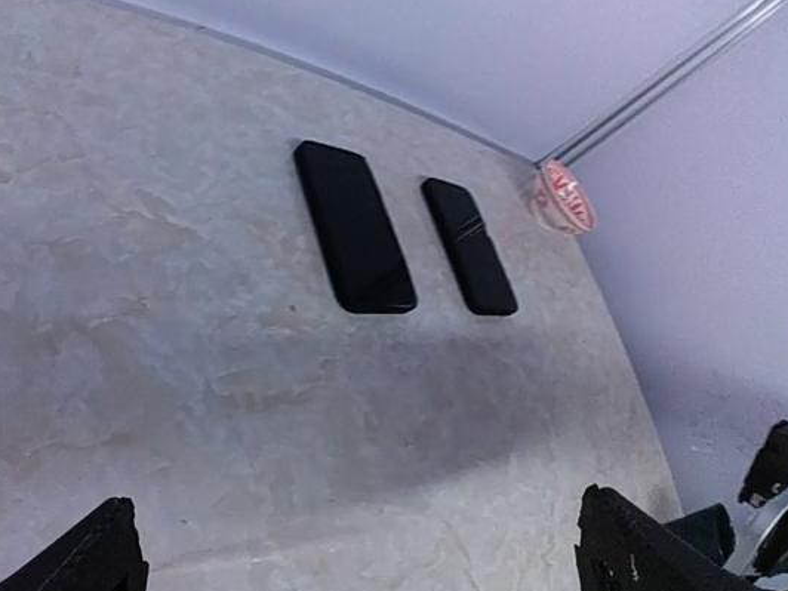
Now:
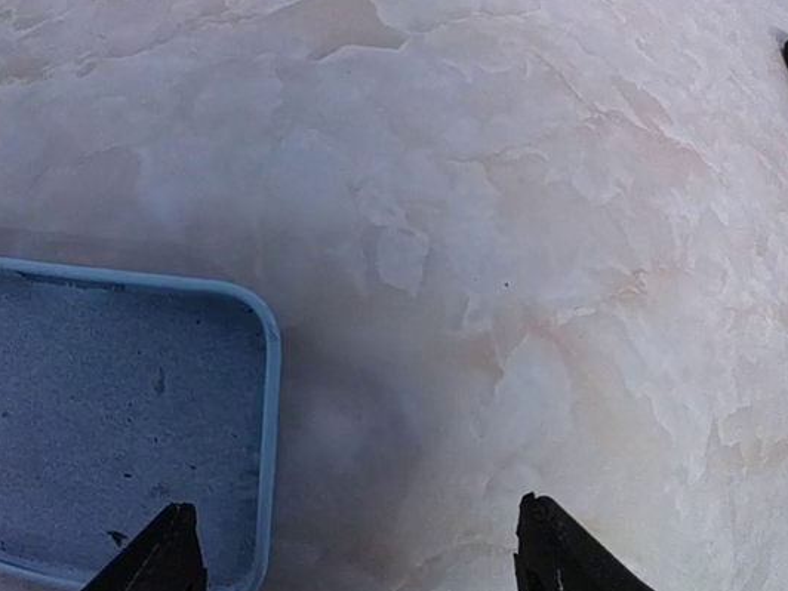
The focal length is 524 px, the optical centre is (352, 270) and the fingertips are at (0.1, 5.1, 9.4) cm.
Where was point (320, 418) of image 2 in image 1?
out of view
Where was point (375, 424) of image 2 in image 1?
out of view
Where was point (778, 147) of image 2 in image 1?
[269, 219]
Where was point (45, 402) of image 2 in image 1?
out of view
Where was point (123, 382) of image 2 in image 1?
out of view
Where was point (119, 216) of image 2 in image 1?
out of view
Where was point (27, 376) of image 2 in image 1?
out of view
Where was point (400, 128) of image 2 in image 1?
[5, 229]
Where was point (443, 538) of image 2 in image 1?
[39, 439]
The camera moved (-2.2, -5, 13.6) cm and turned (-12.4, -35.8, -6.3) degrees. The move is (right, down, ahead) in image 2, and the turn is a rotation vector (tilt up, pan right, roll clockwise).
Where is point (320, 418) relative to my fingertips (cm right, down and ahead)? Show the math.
Match in image 1: out of view, so can't triangulate
Depth by eye: about 12.2 cm
Right of the camera = (x - centre x) * depth / focal length = (320 - 352) * 12.2 / 524 = -0.7 cm
Down from the camera = (y - centre y) * depth / focal length = (418 - 270) * 12.2 / 524 = 3.4 cm
Offset = (right, down, depth) - fingertips = (-0.7, 3.4, 12.2) - (0.1, 5.1, 9.4) = (-0.8, -1.7, 2.8) cm
Would closing now pinch that exact spot? no
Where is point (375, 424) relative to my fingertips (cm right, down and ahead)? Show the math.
Match in image 1: out of view, so can't triangulate
Depth by eye: about 12.3 cm
Right of the camera = (x - centre x) * depth / focal length = (375 - 352) * 12.3 / 524 = 0.5 cm
Down from the camera = (y - centre y) * depth / focal length = (424 - 270) * 12.3 / 524 = 3.6 cm
Offset = (right, down, depth) - fingertips = (0.5, 3.6, 12.3) - (0.1, 5.1, 9.4) = (0.4, -1.5, 2.9) cm
Would closing now pinch that exact spot? no
